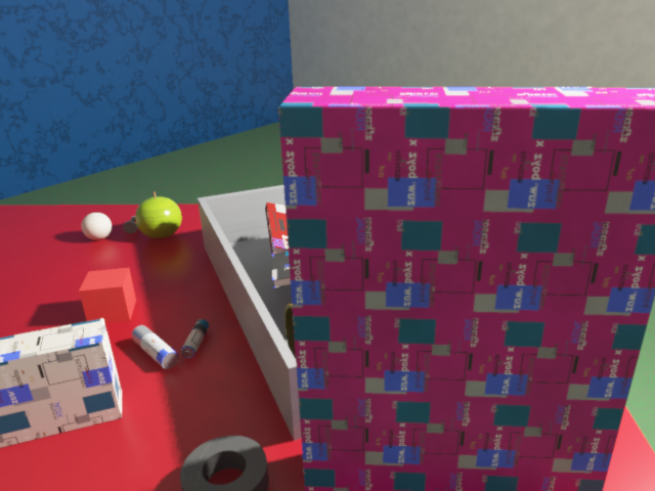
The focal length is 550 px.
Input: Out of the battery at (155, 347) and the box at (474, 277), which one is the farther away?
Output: Looks like the battery.
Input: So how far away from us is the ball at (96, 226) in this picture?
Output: Its depth is about 80.7 cm.
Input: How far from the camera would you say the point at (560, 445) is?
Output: Looks like 35.3 cm.
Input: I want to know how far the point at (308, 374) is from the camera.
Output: It's roughly 34.7 cm from the lens.
